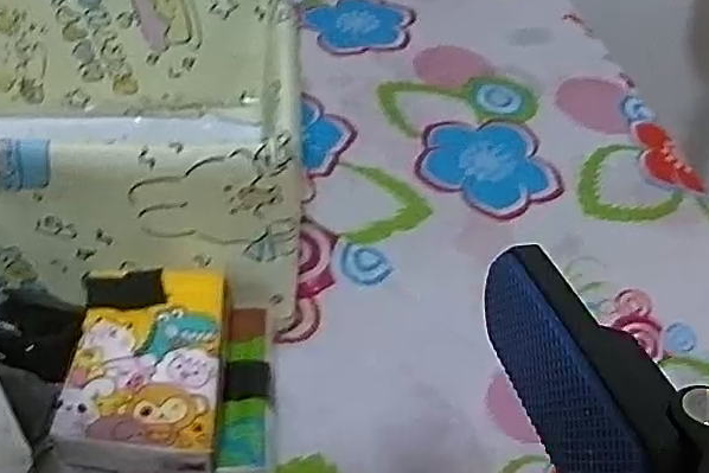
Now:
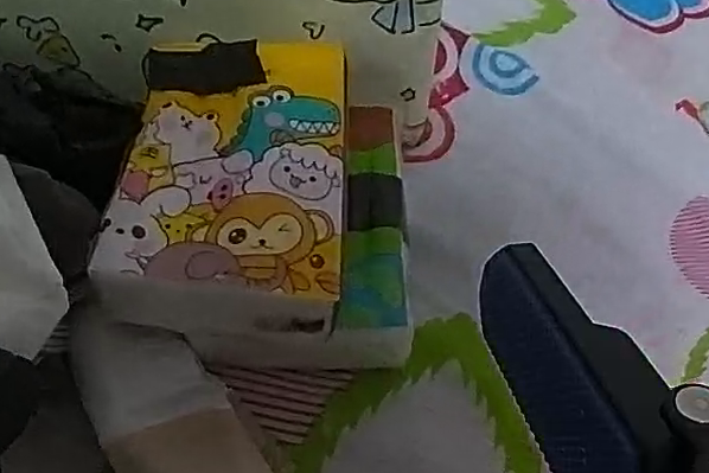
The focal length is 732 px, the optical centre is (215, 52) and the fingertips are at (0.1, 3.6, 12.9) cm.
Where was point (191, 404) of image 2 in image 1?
out of view
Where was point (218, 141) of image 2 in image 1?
[134, 345]
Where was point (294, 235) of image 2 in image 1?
[182, 411]
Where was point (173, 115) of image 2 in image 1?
[103, 326]
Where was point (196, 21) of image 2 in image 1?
[119, 254]
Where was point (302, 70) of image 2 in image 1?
[193, 292]
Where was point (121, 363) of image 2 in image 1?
out of view
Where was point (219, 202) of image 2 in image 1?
[134, 388]
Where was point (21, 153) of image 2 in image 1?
[0, 355]
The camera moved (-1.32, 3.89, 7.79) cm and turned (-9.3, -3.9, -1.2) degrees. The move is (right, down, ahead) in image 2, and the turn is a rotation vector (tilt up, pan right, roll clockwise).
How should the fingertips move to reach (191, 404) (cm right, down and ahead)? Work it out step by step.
Same point in image 1: out of view, so can't triangulate
Estimated depth: about 14.6 cm
Right of the camera: about -0.5 cm
Down from the camera: about 7.6 cm
From the fingertips = (right, down, depth) - fingertips = (-0.5, 7.6, 14.6) - (0.1, 3.6, 12.9) = (-0.6, 4.0, 1.7) cm
Between the fingers? no
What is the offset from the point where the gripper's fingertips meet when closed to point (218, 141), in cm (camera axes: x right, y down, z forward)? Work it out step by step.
Same point in image 1: (134, 345)
Lens distortion: too large to triangulate
Estimated depth: about 16.6 cm
Right of the camera = (x - centre x) * depth / focal length = (218 - 215) * 16.6 / 732 = 0.1 cm
Down from the camera = (y - centre y) * depth / focal length = (141 - 52) * 16.6 / 732 = 2.0 cm
From the fingertips = (right, down, depth) - fingertips = (0.1, 2.0, 16.6) - (0.1, 3.6, 12.9) = (0.0, -1.6, 3.7) cm
Between the fingers? no
